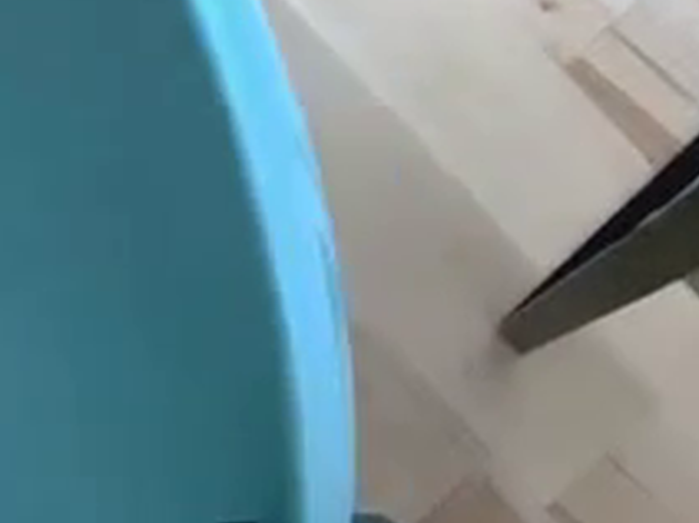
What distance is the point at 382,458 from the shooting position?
0.313m

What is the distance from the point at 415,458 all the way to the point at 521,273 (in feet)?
0.203

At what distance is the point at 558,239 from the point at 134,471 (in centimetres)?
22.3

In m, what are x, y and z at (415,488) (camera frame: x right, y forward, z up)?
(0.019, 0.313, -0.066)

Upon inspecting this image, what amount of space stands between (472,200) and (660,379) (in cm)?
7.5

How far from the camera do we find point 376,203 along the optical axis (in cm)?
32.2

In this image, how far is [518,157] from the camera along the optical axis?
0.327m

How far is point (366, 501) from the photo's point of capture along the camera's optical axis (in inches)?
12.26

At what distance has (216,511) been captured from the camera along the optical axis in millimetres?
113

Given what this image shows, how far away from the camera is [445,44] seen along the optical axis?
0.330 metres

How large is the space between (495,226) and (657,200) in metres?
0.047

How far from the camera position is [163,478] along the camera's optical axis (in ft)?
0.386

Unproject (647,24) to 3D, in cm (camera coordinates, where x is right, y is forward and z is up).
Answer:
(8.4, 33.5, 6.7)

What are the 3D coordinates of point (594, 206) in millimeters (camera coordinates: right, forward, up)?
(69, 327, 15)

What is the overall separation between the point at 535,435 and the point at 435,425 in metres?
0.029

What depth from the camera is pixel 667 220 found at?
6.60 inches

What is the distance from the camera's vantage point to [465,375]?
12.54 inches
